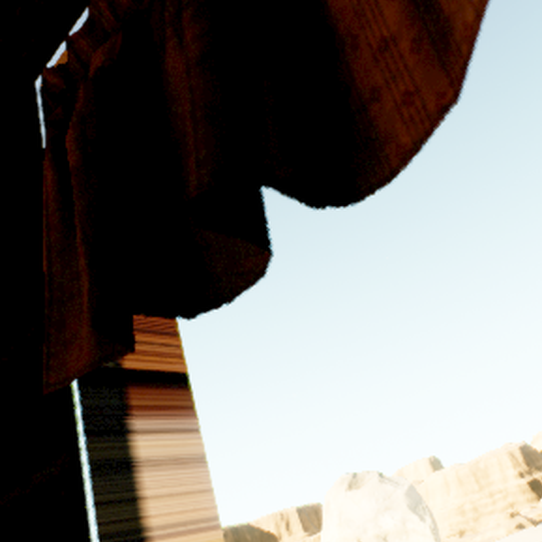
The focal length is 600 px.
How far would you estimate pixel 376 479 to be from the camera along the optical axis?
1372 inches

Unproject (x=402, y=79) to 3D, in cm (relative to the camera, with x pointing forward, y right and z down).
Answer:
(52, 12, -17)

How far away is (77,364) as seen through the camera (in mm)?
767

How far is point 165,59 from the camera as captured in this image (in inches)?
31.4

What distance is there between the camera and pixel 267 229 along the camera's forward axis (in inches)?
23.8

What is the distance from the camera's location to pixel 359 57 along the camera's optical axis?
0.57 metres

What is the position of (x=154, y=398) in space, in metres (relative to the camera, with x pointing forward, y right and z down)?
(0.93, -0.18, 0.20)

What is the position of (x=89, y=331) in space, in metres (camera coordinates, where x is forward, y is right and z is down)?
(0.75, -0.22, 0.08)

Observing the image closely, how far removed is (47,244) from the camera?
0.91 m

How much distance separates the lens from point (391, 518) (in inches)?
1289

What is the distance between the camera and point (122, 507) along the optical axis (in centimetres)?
80

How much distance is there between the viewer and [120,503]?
2.61 feet
